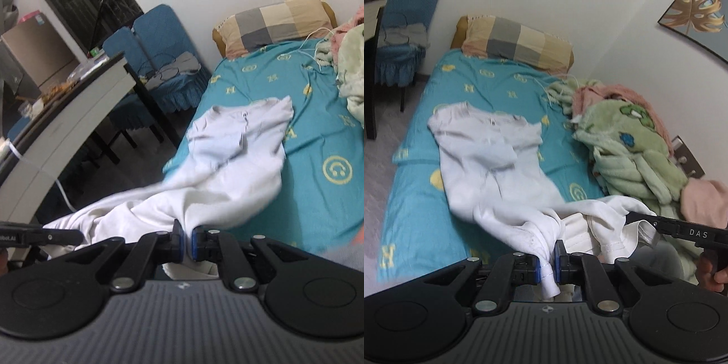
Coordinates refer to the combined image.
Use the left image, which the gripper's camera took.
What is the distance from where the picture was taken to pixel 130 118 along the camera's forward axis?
1491 millimetres

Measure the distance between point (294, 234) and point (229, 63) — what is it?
0.972 metres

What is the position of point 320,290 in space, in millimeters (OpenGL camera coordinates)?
(41, -33, -46)

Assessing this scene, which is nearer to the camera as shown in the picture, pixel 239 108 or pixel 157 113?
pixel 239 108

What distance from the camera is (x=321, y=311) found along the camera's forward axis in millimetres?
39

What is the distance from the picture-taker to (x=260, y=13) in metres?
0.843

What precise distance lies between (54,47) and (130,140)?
1325mm

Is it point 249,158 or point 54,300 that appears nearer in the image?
point 54,300

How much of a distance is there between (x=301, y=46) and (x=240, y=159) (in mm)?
800

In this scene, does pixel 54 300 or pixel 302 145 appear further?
pixel 302 145

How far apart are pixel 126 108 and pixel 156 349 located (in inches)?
60.77

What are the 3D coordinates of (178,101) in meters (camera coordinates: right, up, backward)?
(-0.023, 0.538, -1.330)

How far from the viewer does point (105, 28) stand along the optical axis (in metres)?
1.450

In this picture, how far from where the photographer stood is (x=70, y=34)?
1562mm

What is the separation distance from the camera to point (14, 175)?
519mm

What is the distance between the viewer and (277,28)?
82.1 centimetres

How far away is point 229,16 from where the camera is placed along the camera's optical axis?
1.049m
